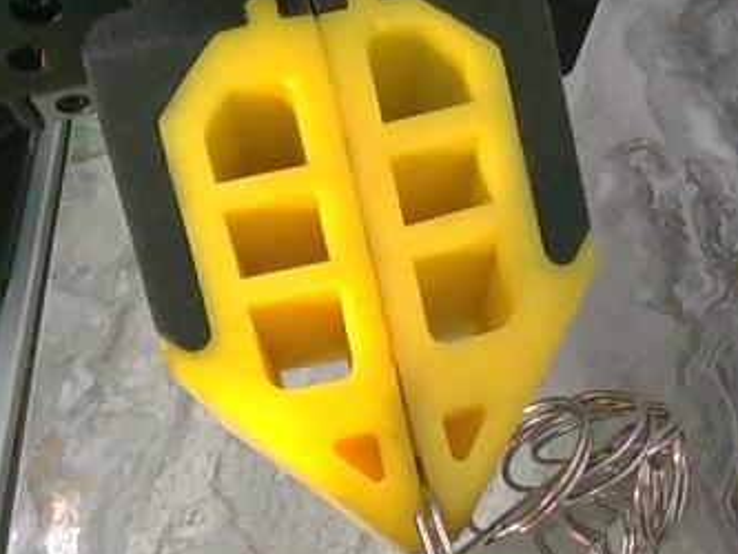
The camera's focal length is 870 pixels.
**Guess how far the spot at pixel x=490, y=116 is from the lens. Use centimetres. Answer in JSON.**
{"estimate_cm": 9.8}

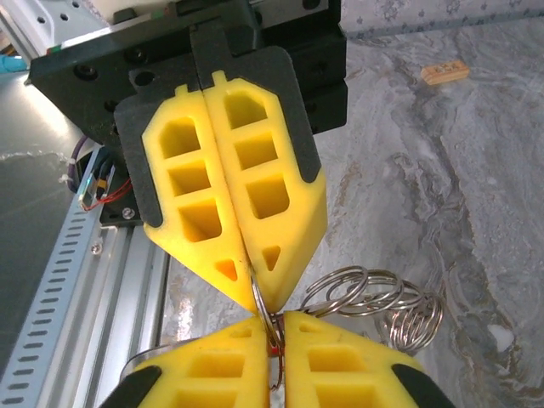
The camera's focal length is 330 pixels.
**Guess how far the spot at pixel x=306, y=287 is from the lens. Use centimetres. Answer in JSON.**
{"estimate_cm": 31.5}

